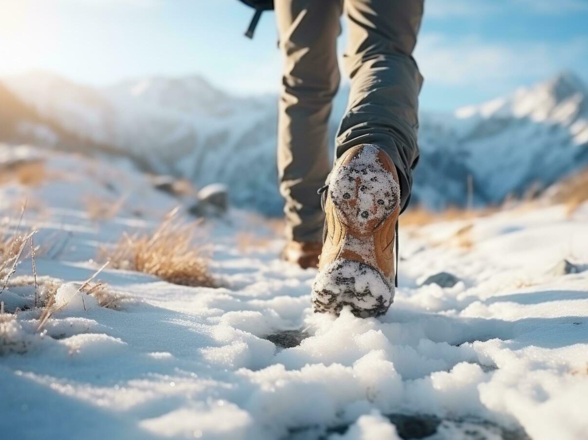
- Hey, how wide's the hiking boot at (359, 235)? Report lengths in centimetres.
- 10.4 cm or so.
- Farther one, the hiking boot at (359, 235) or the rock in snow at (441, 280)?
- That's the rock in snow.
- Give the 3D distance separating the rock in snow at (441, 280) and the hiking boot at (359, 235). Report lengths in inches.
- It comes to 18.7 in.
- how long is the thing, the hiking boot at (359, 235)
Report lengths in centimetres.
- That's around 25.0 cm.
